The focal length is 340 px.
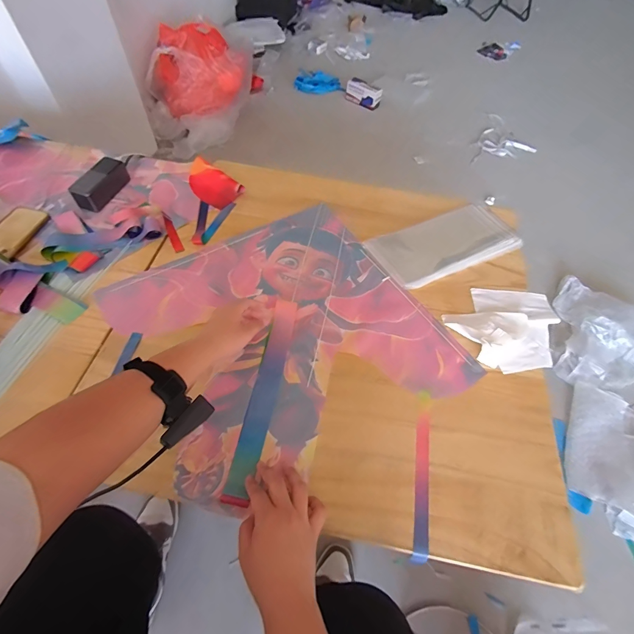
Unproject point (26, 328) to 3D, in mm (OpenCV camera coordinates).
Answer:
(-503, 20, 594)

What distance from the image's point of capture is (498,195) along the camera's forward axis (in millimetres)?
1793

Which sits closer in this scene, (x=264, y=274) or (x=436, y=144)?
(x=264, y=274)

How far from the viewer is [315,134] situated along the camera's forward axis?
2027 millimetres

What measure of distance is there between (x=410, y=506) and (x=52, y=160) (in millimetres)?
1067

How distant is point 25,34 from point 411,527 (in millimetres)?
1976

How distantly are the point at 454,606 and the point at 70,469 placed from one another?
3.083ft

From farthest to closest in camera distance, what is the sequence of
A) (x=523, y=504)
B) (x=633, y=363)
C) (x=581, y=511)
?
(x=633, y=363)
(x=581, y=511)
(x=523, y=504)

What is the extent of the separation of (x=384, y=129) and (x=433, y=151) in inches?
13.12

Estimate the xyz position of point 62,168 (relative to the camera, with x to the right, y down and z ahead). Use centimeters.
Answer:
(-61.7, -36.0, 83.2)

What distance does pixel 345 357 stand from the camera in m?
0.608

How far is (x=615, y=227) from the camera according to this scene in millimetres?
1625

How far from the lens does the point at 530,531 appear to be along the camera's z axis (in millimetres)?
478

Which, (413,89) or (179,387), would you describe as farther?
(413,89)

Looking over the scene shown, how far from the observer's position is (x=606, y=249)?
1.594 m

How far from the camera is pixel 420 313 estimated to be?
66.6cm

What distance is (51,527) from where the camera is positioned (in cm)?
30.6

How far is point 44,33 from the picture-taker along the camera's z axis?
129.4 centimetres

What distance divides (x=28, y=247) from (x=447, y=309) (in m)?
0.840

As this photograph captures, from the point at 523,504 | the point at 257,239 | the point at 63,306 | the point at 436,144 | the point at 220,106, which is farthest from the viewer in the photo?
the point at 436,144

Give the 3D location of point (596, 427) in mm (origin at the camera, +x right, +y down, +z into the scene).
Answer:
(853, 338, 1048)

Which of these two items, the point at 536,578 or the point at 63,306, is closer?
the point at 536,578

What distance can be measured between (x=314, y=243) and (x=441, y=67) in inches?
90.77
